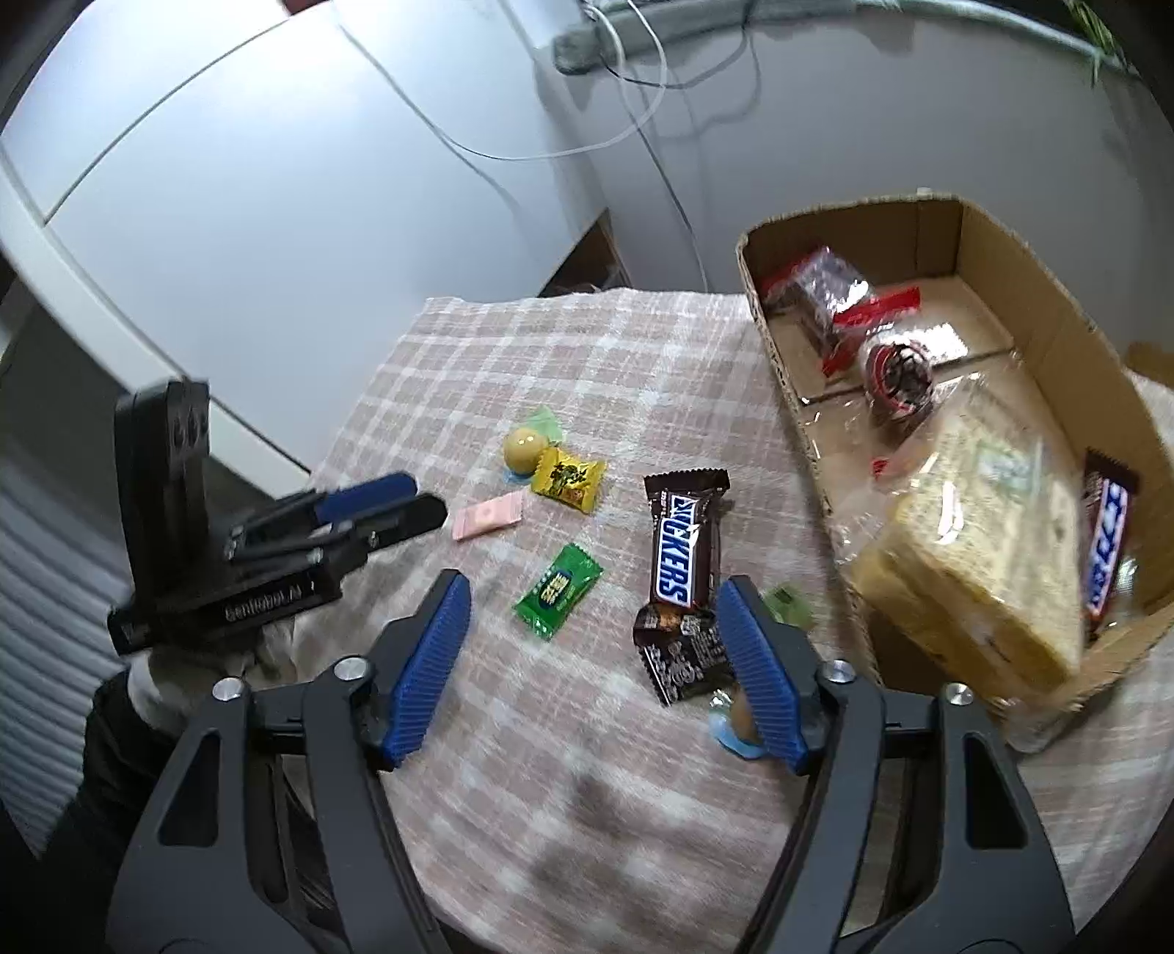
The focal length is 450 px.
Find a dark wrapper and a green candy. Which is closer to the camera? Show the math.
Dark wrapper: at (679, 650), depth ≈ 16.8 cm
Green candy: at (558, 591), depth ≈ 21.0 cm
Depths: 16.8 < 21.0
Answer: dark wrapper
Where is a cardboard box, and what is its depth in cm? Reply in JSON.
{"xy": [918, 221], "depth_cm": 18.6}
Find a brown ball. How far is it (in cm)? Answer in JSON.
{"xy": [738, 716], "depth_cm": 14.5}
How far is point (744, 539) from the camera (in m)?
0.194
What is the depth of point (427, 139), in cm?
38.6
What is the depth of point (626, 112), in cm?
50.0
